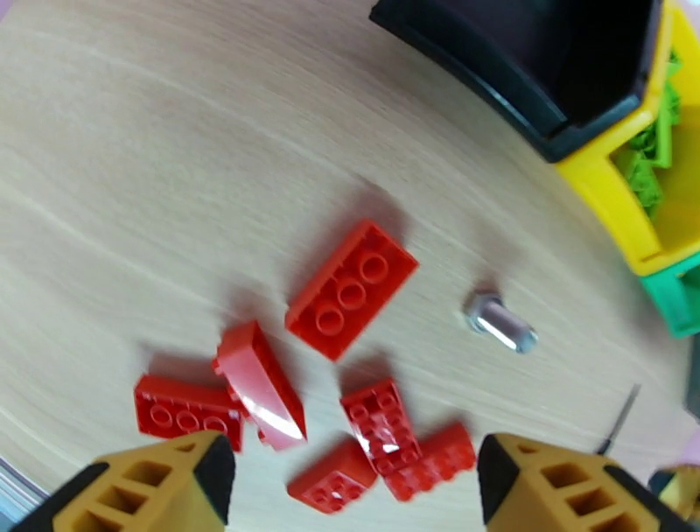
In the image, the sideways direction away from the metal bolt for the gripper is left.
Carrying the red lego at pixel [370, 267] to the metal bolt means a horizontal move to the right in the frame.
